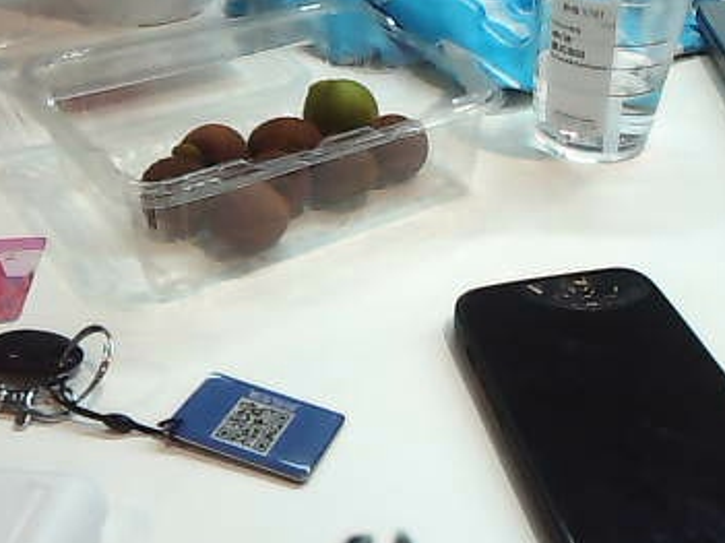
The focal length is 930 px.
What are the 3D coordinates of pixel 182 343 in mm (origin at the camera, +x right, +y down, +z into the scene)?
(-63, 25, 346)

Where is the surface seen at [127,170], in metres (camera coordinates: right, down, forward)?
(-0.106, -0.047, 0.440)

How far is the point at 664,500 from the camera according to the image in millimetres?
271

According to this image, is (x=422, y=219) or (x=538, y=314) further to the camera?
(x=422, y=219)

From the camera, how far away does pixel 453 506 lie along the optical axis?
0.933 ft

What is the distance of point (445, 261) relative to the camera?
386 mm

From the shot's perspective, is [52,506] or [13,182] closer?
[52,506]

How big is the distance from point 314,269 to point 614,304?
119 mm

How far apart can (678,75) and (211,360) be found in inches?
13.50

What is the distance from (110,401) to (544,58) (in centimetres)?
24.5

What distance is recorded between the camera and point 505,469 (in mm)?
295

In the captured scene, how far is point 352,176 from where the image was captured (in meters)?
0.372

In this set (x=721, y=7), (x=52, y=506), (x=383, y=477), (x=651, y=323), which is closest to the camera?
(x=52, y=506)

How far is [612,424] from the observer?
295 millimetres

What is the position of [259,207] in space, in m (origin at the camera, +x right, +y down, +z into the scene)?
(-0.038, -0.024, 0.354)

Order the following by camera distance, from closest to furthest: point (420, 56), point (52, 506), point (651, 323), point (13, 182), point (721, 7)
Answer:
point (52, 506) → point (651, 323) → point (13, 182) → point (420, 56) → point (721, 7)

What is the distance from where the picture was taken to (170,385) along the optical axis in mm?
329

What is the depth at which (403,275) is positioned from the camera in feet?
1.240

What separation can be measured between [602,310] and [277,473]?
13.0 cm

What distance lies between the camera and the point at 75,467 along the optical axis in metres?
0.302

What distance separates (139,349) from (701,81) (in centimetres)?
35.9

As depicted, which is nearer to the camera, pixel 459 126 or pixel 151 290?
pixel 151 290

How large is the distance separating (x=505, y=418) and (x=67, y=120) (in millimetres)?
203
